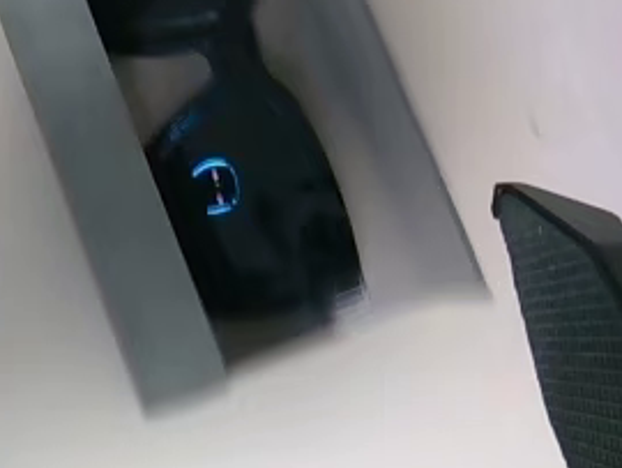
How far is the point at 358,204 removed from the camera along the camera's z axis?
0.860 feet

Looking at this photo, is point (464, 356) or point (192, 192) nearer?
point (192, 192)

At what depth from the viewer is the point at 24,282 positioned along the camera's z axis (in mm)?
233

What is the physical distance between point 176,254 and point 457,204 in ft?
0.307

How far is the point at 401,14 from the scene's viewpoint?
274 millimetres

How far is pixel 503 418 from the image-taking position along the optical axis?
0.879 feet

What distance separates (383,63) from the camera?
27.0cm

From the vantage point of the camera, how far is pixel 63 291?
0.773ft

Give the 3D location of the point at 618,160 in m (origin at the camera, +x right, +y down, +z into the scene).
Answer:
(0.092, -0.023, 0.289)

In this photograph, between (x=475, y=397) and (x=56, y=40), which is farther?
(x=475, y=397)

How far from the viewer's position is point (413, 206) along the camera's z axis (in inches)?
10.52

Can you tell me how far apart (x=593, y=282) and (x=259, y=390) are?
0.155 metres

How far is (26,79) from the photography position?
0.224 m

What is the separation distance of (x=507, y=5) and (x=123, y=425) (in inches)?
6.70

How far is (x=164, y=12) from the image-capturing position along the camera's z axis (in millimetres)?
231

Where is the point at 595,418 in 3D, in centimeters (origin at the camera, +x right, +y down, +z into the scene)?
(3.0, 2.0, 10.4)

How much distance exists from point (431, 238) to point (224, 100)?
0.253 ft

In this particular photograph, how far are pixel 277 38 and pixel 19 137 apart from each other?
79 millimetres

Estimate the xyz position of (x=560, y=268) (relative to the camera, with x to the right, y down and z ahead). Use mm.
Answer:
(29, 4, 113)

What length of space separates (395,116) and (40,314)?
0.117 metres
